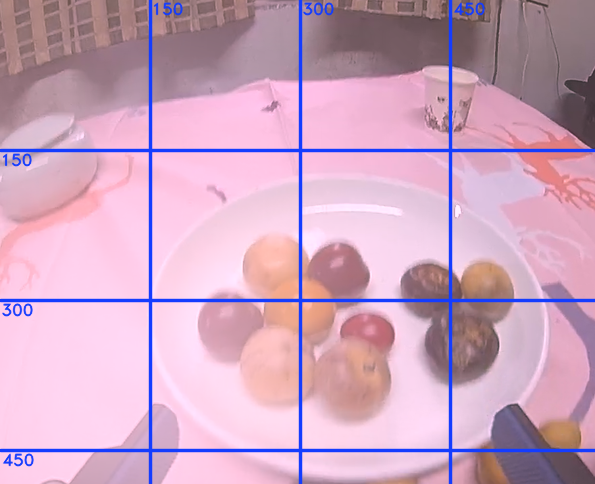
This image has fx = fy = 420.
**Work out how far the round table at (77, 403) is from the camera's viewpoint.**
The camera is 8.9 inches from the round table at (77, 403).

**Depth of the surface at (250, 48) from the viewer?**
I'd estimate 40.1 inches.

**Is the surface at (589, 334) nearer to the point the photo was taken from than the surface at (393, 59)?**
Yes

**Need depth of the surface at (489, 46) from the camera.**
Approximately 42.9 inches.

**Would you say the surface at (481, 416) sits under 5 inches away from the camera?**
No

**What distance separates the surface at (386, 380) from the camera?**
Looks like 8.0 inches.

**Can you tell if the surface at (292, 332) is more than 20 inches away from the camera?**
No

